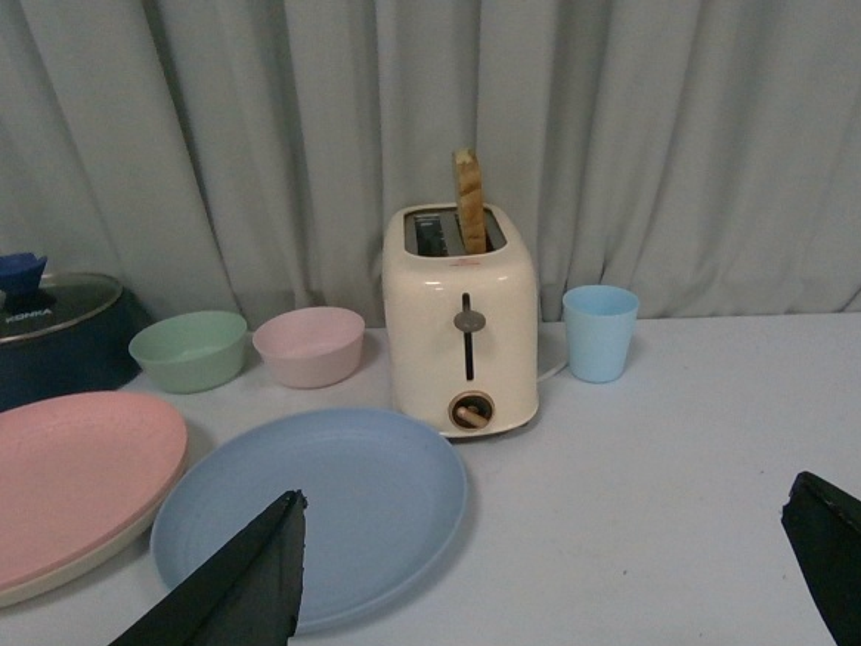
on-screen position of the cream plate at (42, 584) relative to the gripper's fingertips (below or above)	Below.
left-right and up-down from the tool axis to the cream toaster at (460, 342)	0.8 in left, 6.1 in down.
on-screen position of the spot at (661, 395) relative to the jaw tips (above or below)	Above.
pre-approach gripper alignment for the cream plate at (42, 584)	11.7 in left, 10.0 in down.
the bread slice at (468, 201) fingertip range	17.4 in.
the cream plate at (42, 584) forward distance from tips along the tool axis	7.3 in.
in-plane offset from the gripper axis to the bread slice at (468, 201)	0.5 in left, 2.6 in down.
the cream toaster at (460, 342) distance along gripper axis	13.6 in.
